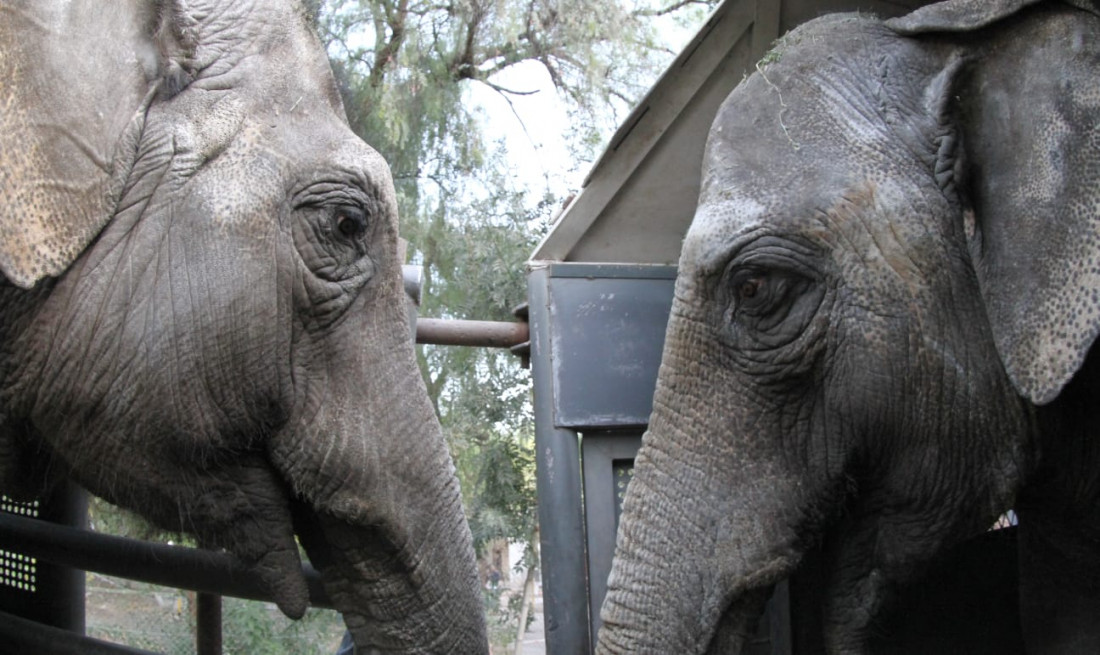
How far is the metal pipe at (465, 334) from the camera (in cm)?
382.8
